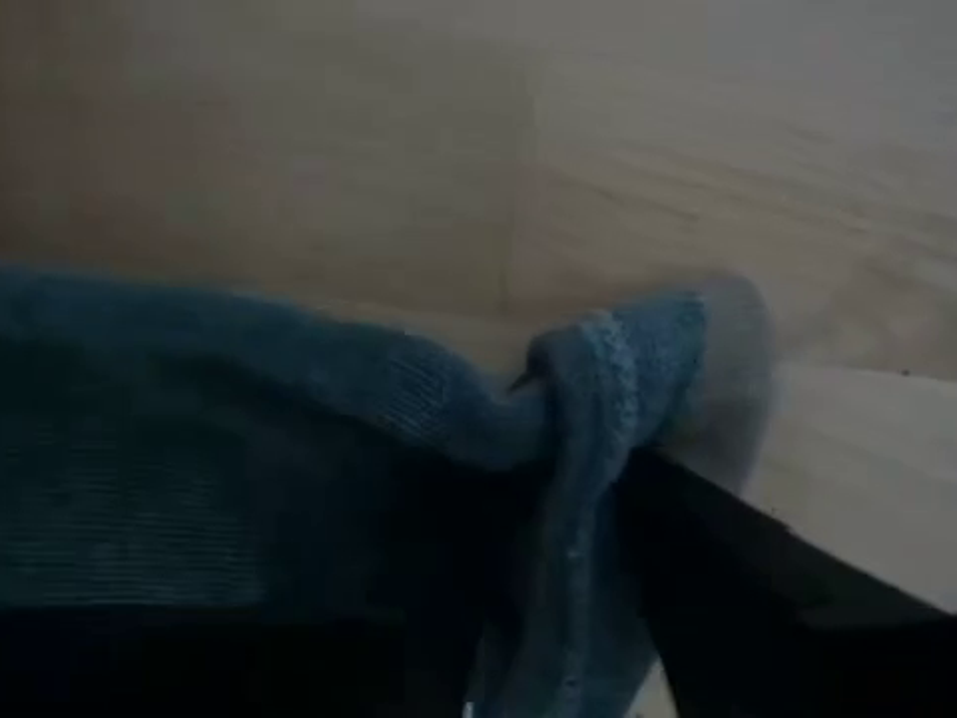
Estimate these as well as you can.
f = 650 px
> How far is the cloth @ column 615, row 399 displaced vertically from the end effector's aim, in the end effector frame?
up by 22 millimeters
> How much do the fingers need to go left or right to get in line with the cloth @ column 615, row 399?
right by 5 millimeters
